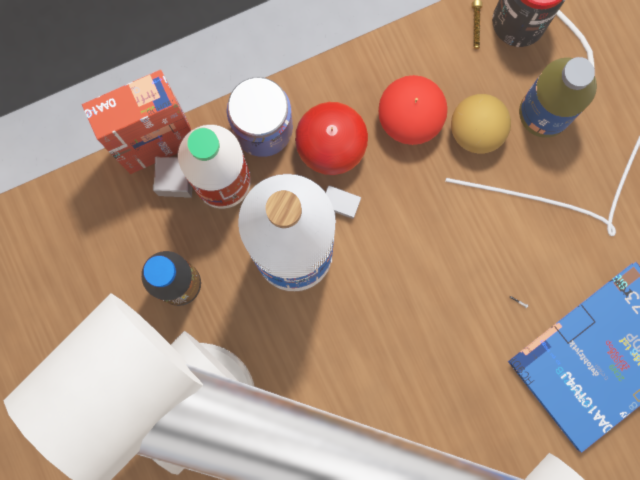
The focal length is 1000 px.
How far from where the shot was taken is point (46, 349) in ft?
3.68

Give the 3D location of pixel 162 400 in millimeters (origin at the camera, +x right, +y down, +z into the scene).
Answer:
(-105, 106, 662)

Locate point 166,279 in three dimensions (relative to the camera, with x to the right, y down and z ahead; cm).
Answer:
(-15.2, 3.9, 99.0)

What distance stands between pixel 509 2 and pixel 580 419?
46.1cm

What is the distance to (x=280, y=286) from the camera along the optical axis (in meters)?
1.09

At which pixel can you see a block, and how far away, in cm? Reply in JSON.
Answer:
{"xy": [170, 178], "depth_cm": 110.9}

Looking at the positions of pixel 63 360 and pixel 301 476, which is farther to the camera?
pixel 301 476

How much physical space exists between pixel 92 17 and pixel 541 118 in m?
0.89

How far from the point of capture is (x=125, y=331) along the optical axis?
65.2 cm

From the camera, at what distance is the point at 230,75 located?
192.8 cm

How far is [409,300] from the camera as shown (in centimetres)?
112.9

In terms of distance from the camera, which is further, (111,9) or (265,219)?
(111,9)

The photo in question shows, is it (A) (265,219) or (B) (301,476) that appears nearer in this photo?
(B) (301,476)

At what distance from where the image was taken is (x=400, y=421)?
1.11m

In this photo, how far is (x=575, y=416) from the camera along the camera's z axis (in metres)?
1.10

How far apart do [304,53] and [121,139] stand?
38.33 inches

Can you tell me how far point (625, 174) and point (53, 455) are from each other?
75.4 cm

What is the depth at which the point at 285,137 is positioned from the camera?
1110 millimetres
